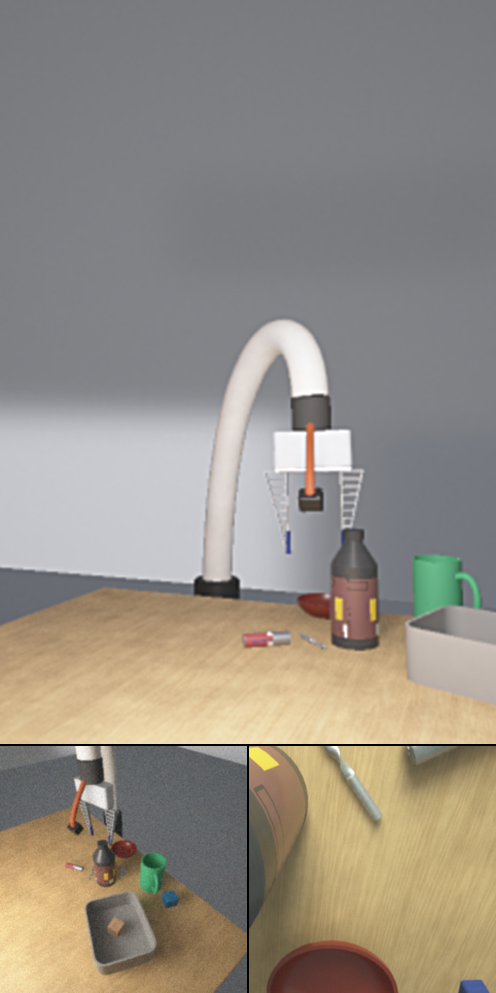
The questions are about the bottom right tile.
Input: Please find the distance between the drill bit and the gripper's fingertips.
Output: Looks like 12.1 cm.
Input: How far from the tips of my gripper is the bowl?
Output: Distance is 15.7 cm.
